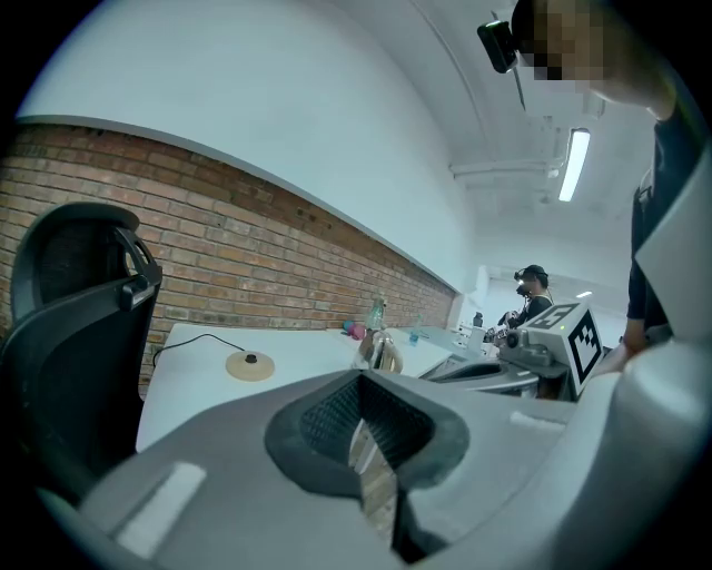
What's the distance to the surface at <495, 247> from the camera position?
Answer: 273.5 cm
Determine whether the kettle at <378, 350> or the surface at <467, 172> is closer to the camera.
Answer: the kettle at <378, 350>
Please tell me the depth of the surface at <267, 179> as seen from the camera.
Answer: 60.7 cm
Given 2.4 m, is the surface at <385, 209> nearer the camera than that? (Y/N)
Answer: Y
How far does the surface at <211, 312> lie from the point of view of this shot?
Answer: 59.2 cm
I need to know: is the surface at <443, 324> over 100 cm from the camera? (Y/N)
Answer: Y
